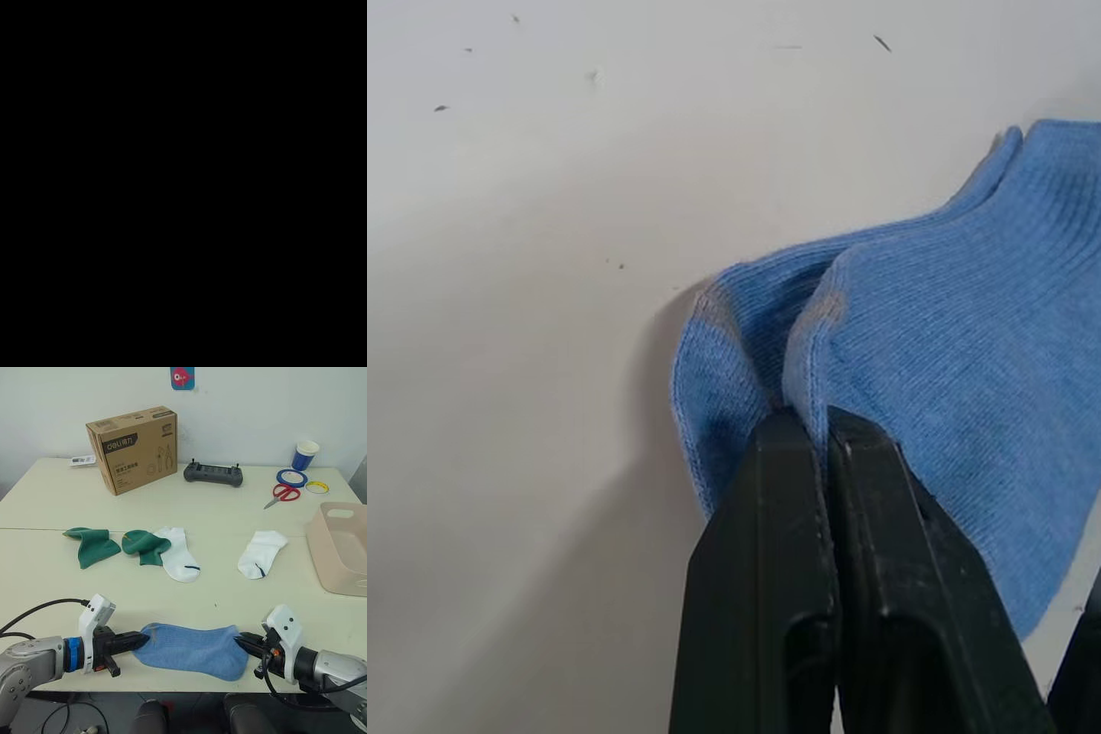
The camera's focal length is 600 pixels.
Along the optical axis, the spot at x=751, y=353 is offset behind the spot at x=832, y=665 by 5.6 cm.
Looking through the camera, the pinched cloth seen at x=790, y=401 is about 9.7 cm away.
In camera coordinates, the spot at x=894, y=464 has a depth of 7.4 cm.
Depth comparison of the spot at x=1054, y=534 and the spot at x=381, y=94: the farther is the spot at x=1054, y=534.
